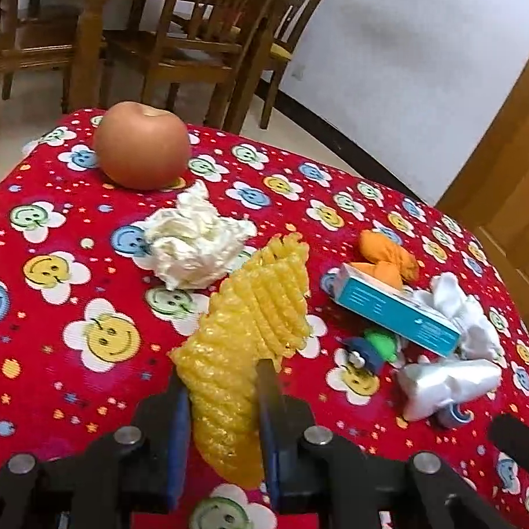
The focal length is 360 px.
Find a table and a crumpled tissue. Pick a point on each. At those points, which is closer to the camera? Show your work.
Table: pixel (96, 2), depth ~ 73.1 cm
Crumpled tissue: pixel (191, 240), depth ~ 18.6 cm
Comparison: 18.6 < 73.1
Closer: crumpled tissue
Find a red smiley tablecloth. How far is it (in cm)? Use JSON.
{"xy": [12, 346], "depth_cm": 15.1}
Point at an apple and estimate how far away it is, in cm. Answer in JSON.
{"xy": [139, 145], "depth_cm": 23.3}
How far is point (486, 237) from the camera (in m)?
1.496
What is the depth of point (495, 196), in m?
1.404
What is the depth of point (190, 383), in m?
0.100
